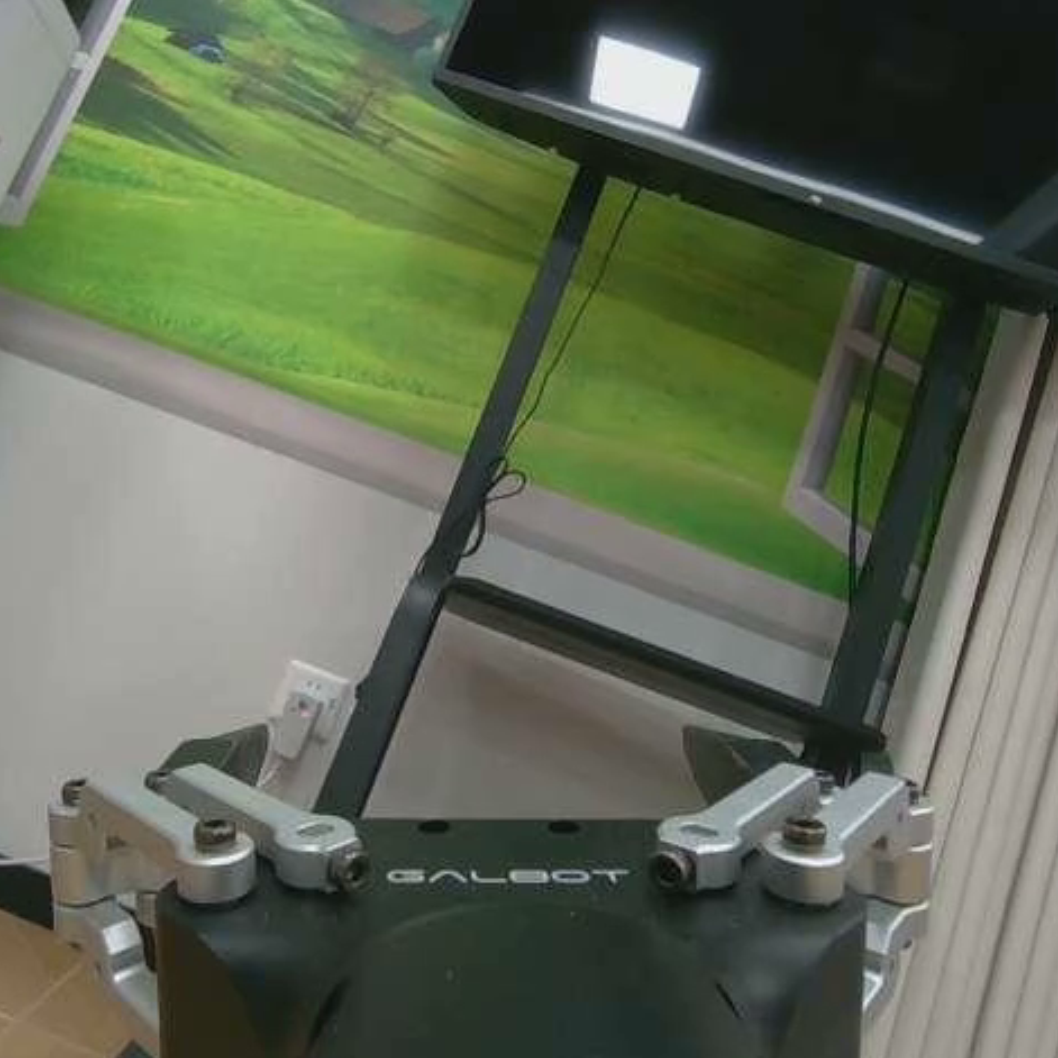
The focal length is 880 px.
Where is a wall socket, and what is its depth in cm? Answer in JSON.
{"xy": [313, 697], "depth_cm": 114.5}
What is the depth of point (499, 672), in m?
1.18
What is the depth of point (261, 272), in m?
1.26
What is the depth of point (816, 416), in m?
1.24
